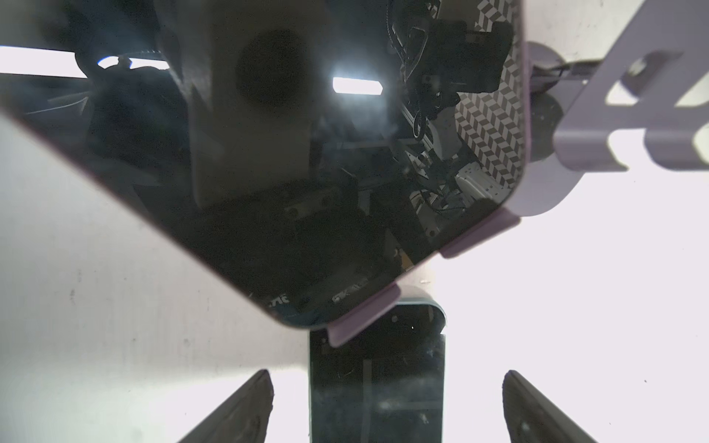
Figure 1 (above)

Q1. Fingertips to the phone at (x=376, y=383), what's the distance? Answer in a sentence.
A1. The gap is 5.1 cm.

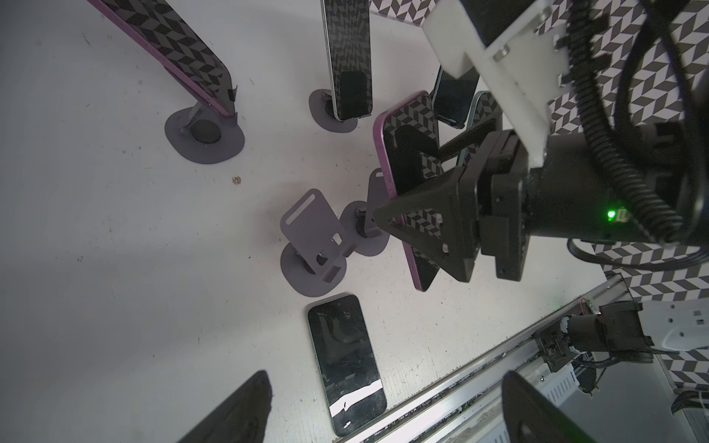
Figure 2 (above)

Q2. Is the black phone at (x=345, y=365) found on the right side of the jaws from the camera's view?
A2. No.

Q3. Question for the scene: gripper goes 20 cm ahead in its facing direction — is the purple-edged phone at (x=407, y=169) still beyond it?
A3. No.

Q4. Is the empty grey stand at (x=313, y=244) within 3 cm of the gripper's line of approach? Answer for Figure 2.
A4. No.

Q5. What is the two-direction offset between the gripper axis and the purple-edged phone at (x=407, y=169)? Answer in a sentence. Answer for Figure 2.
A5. Translate 2.3 cm right and 4.8 cm up.

